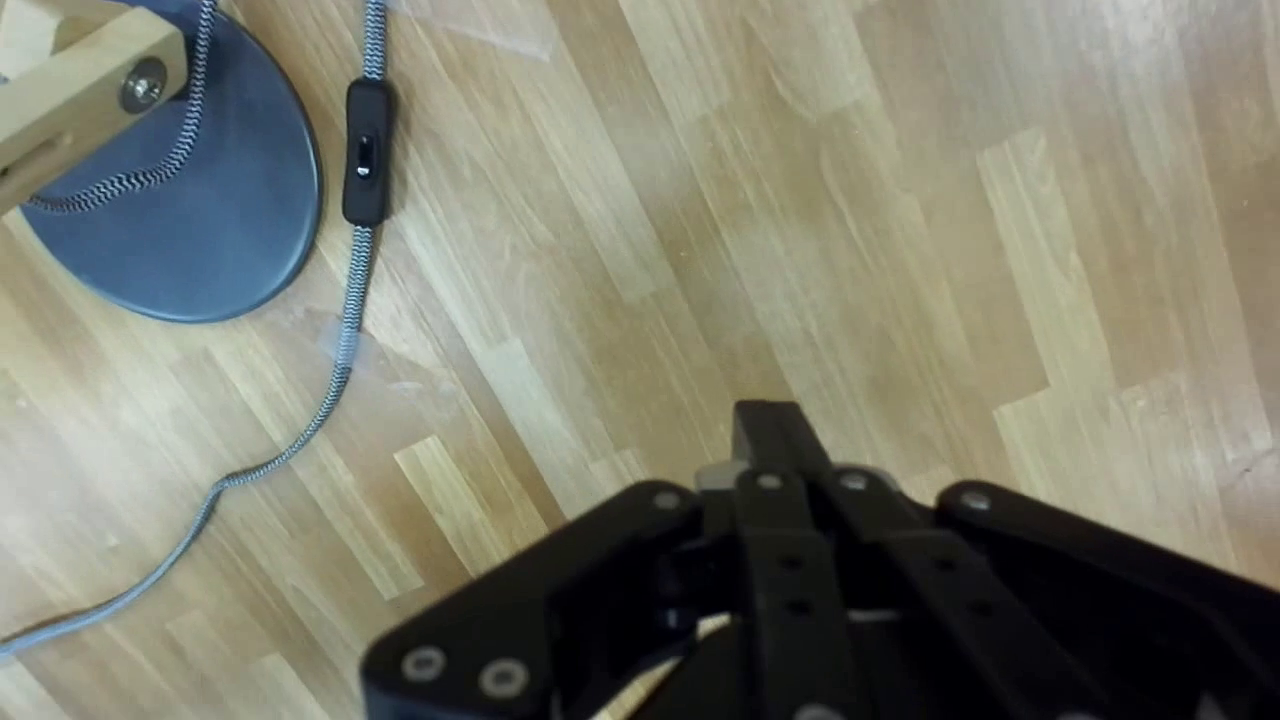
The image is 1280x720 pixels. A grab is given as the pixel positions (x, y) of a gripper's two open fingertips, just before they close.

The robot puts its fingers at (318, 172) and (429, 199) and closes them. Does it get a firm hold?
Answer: Yes

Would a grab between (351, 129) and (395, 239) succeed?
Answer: No

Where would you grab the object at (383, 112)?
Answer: [[329, 175], [417, 196]]

